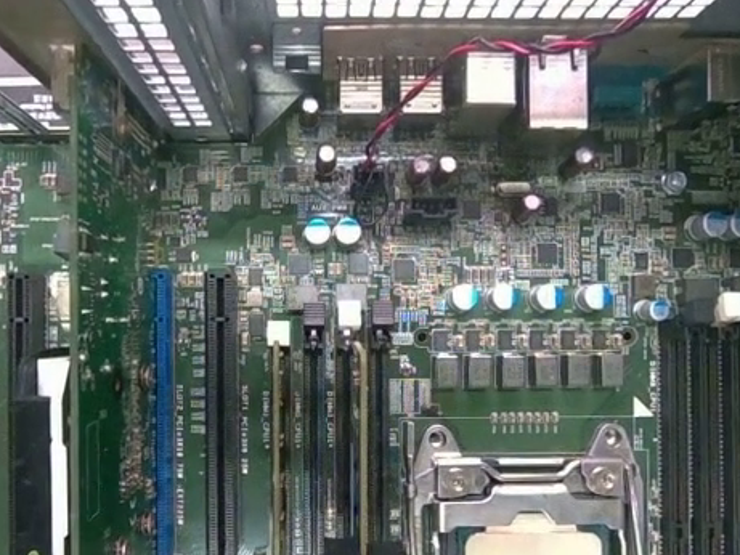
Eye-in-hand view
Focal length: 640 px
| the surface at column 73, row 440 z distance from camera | 0.12 metres |
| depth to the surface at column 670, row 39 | 0.19 metres |
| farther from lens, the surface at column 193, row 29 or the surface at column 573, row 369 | The surface at column 573, row 369 |
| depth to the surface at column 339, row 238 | 0.20 metres |
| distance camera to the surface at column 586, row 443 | 0.21 metres |
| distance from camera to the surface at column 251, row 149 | 0.21 metres |
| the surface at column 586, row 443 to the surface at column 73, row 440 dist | 0.15 metres |
